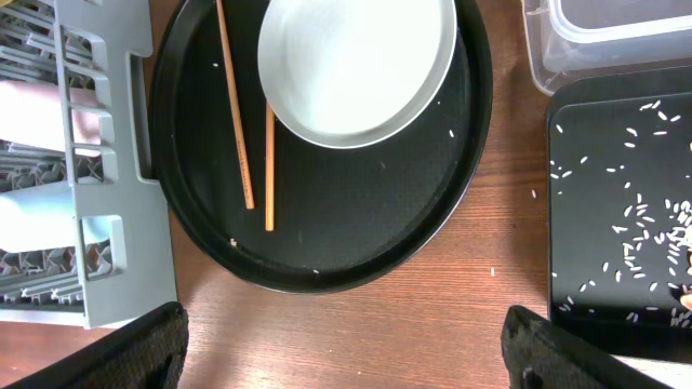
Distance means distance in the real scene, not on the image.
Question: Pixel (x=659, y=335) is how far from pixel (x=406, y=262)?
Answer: About 18.7 cm

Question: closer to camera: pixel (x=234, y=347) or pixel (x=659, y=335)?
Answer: Pixel (x=659, y=335)

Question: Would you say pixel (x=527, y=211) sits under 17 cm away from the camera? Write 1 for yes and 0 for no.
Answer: 0

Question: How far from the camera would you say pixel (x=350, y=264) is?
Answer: About 33.6 cm

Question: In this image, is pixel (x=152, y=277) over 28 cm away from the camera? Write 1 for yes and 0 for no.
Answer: 1

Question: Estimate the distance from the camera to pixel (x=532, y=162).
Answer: About 28.2 cm

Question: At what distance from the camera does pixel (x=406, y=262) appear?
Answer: About 32.1 cm

